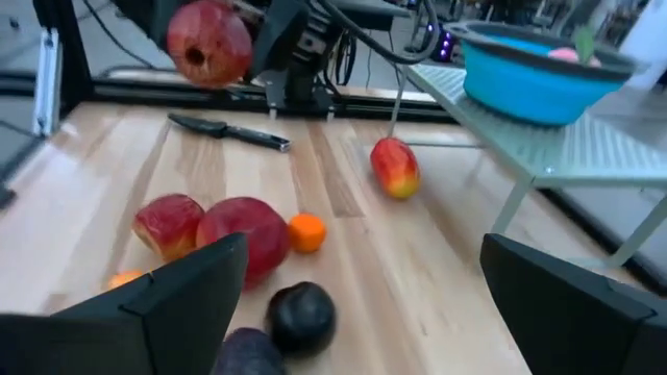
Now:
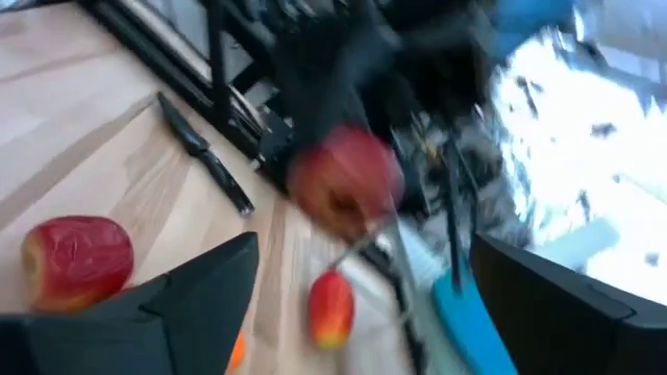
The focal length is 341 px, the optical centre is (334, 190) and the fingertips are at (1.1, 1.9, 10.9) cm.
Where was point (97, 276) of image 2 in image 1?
[181, 224]
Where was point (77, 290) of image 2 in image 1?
[176, 237]
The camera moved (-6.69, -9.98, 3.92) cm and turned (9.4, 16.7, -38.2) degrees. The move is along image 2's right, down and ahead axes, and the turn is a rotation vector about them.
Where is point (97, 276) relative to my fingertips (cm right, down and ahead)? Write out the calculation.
Match in image 1: (181, 224)
Lens distortion: small
With the camera's turn undone = (181, 224) rotated by (-9.4, -16.7, 38.2) degrees = (41, 129)
Disparity in y = 129 - 276 = -147 px
Pixels from centre = 129 - 190 = -61 px
Depth = (focal length × move down - pixels from centre × move ahead) / disparity = (341 × (-9.98) - (-61) × 3.92) / (-147) = (-3403.18 - (-239.12)) / (-147) = -3164.06 / (-147) = 21.5 cm
Right of the camera ≈ -15.2 cm
Down from the camera ≈ 5.5 cm
Offset = (right, down, depth) - fingertips = (-15.2, 5.5, 21.5) - (1.1, 1.9, 10.9) = (-16.3, 3.6, 10.6) cm
Between the fingers? no
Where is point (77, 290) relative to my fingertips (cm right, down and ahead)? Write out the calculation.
Match in image 1: (176, 237)
Lens distortion: small
With the camera's turn undone = (176, 237) rotated by (-9.4, -16.7, 38.2) degrees = (22, 136)
Disparity in y = 136 - 290 = -154 px
Pixels from centre = 136 - 190 = -54 px
Depth = (focal length × move down - pixels from centre × move ahead) / disparity = (341 × (-9.98) - (-54) × 3.92) / (-154) = (-3403.18 - (-211.68)) / (-154) = -3191.5 / (-154) = 20.7 cm
Right of the camera ≈ -15.8 cm
Down from the camera ≈ 6.2 cm
Offset = (right, down, depth) - fingertips = (-15.8, 6.2, 20.7) - (1.1, 1.9, 10.9) = (-16.9, 4.3, 9.8) cm
Between the fingers? no
